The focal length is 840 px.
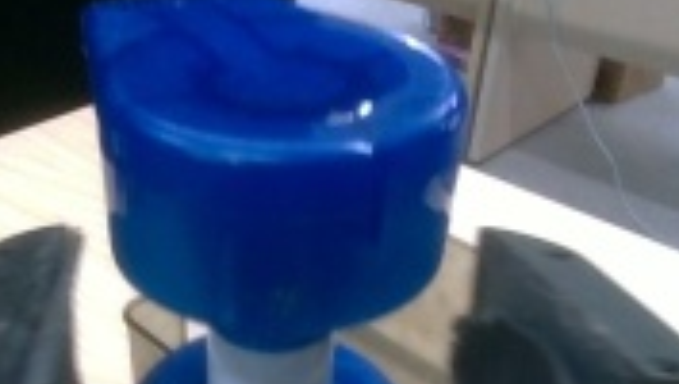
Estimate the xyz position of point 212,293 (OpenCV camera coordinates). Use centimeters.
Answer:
(-1.0, 0.8, 6.1)

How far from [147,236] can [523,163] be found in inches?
76.29

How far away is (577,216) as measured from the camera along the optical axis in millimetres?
588

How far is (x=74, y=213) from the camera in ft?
1.772

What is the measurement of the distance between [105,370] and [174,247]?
1.259 feet

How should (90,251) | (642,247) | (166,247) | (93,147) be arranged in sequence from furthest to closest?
1. (93,147)
2. (642,247)
3. (90,251)
4. (166,247)

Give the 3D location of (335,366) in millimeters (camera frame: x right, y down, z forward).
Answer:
(-1, 20, 97)

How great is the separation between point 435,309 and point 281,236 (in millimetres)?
376

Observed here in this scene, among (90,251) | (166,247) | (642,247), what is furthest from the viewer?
(642,247)

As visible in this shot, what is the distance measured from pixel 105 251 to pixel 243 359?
44.8 centimetres

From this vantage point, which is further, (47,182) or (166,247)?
(47,182)

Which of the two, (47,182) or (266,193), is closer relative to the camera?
(266,193)

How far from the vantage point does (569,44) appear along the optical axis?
1.721 meters

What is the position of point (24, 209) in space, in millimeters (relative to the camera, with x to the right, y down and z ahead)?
(-213, 11, 541)

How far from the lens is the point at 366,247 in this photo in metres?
0.068

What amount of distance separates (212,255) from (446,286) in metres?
0.366

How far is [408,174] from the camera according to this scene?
67mm

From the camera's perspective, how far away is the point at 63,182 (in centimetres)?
57.5

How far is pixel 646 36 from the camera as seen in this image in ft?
5.306

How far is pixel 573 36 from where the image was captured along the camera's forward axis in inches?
67.05

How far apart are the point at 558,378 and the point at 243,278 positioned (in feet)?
0.110

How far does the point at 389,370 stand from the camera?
17.20 inches

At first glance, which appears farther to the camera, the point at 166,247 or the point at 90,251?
the point at 90,251
